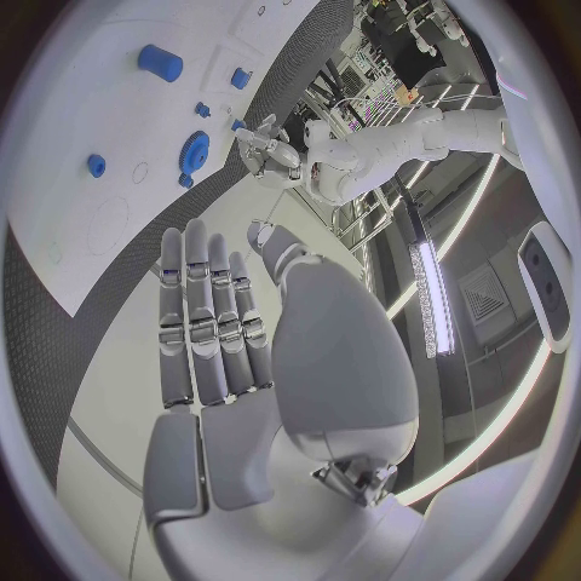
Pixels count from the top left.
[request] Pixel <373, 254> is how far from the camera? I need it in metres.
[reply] 2.764 metres.
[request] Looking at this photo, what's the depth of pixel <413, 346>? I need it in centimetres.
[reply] Depth: 186.4 centimetres.
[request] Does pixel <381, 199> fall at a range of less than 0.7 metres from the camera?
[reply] No.
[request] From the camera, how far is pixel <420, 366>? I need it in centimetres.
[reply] I'd estimate 169.2 centimetres.
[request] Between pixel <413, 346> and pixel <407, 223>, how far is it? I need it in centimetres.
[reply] My estimate is 164.3 centimetres.
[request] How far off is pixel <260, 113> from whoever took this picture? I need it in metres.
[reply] Its depth is about 0.340 metres.
